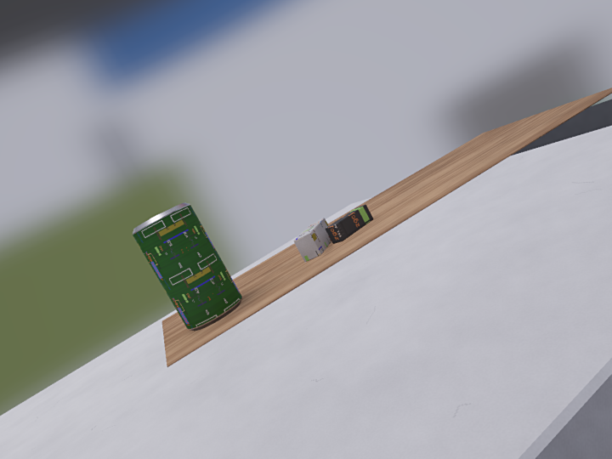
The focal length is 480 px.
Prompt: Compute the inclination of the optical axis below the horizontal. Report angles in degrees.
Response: 7°

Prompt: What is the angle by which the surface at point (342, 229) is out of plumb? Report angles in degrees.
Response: 0°

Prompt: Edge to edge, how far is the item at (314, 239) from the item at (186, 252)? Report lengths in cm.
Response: 8.0 centimetres

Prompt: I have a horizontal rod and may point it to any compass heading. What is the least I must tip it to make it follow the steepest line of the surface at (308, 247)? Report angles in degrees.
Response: 90°

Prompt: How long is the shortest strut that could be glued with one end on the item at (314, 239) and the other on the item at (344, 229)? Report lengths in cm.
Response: 0.7 centimetres

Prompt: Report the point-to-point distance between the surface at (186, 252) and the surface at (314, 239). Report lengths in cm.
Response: 14.3 centimetres

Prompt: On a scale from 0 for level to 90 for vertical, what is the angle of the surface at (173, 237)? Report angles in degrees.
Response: 90°

